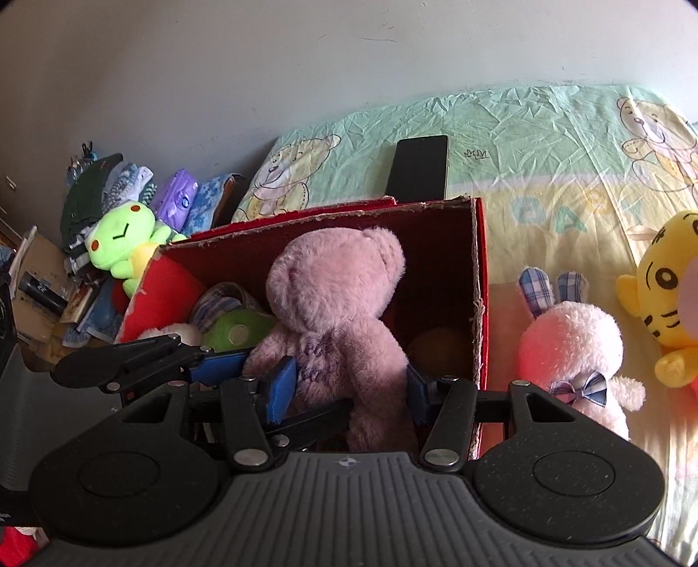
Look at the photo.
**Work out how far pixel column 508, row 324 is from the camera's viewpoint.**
Approximately 241 millimeters.

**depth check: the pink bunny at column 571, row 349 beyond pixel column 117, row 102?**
No.

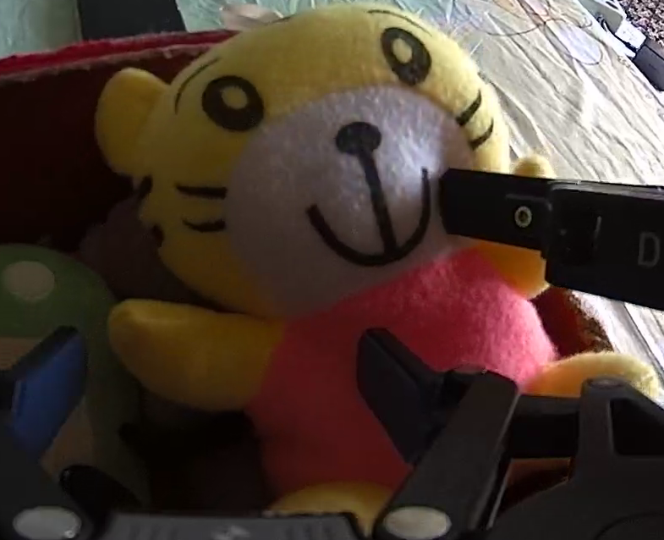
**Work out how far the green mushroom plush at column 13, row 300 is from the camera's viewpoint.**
Approximately 160 millimeters.

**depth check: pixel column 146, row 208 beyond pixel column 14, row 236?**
No.

